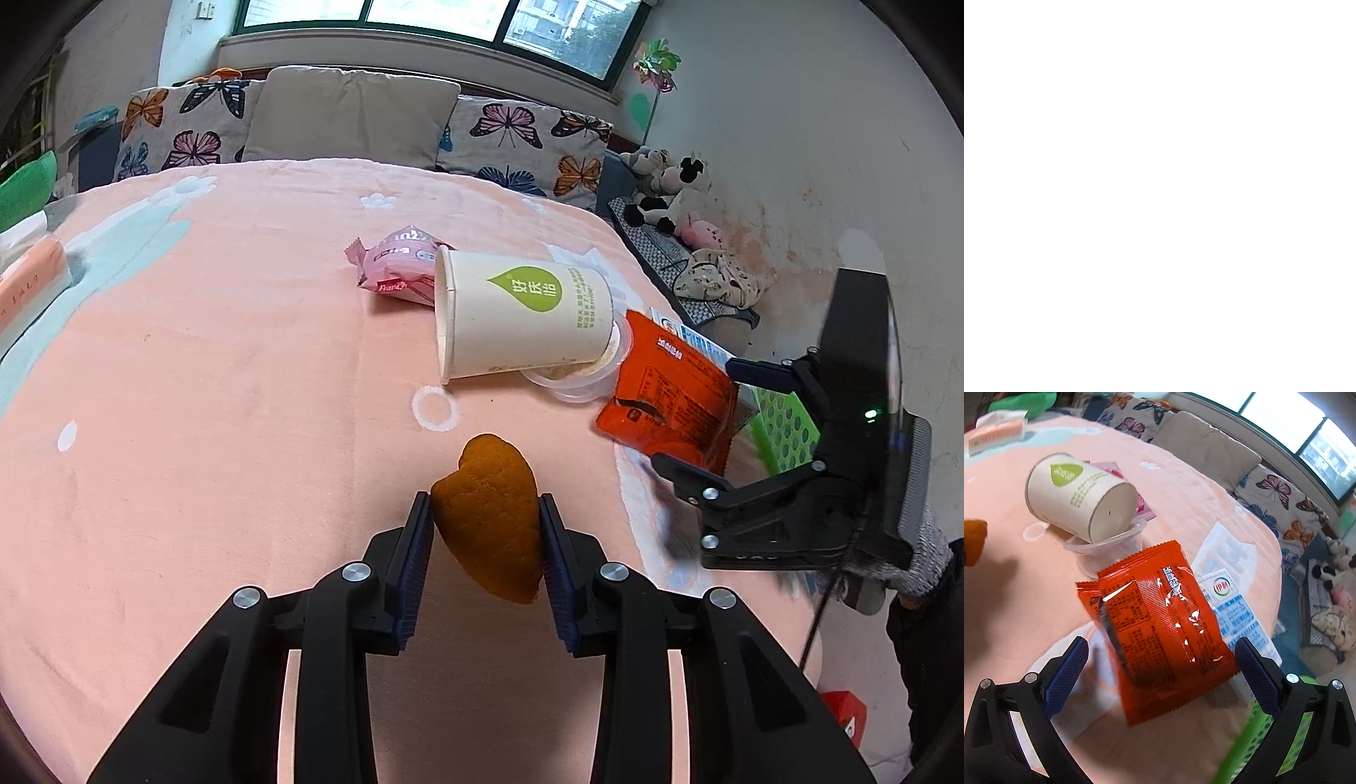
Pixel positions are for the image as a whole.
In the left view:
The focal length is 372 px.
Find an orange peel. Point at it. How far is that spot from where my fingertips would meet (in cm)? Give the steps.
Where the fingertips would meet: at (478, 506), depth ≈ 13.1 cm
Orange peel: at (489, 513), depth ≈ 10.6 cm
Forward = object depth - fingertip depth = 10.6 - 13.1 = -2.5 cm
Right of the fingertips ≈ 0.3 cm
Down from the fingertips ≈ -0.5 cm
Straight-line distance = sqrt(forward^2 + right^2 + down^2) = sqrt((-2.5)^2 + 0.3^2 + (-0.5)^2) = 2.6 cm
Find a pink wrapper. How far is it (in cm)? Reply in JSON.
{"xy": [398, 266], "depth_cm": 20.1}
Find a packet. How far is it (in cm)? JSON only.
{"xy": [670, 393], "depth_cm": 20.6}
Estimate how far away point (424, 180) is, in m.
0.401
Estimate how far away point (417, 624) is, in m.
0.127
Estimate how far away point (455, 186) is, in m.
0.406
